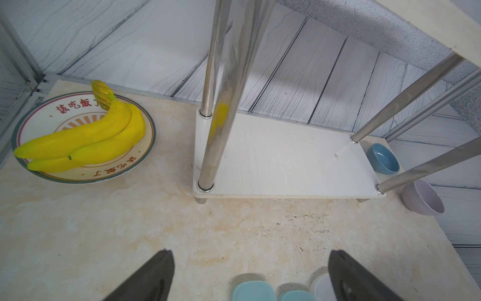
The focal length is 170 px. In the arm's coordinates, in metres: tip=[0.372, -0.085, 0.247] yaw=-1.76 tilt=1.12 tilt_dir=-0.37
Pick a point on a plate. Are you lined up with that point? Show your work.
Plate: pixel (71, 110)
Where the gripper would land if lowered straight down: (196, 276)
Gap right in the image ≈ -0.279 m
Gap up in the image ≈ 0.246 m
Image right, in the arm's axes = (cos(yaw), sin(yaw)) = (cos(-1.76), sin(-1.76)) = (-0.188, -0.982)
Image up, in the arm's axes = (-sin(yaw), cos(yaw)) = (0.982, -0.188)
Move = gap right × image right + gap up × image up = -0.279 × (-0.188, -0.982) + 0.246 × (0.982, -0.188) = (0.294, 0.228) m
New position = tip + move = (0.372, -0.085) + (0.294, 0.228) = (0.666, 0.143) m
Distance to move = √(0.294² + 0.228²) = 0.372 m
Lined up (within 0.02 m)? 0.372 ≥ 0.02, so no
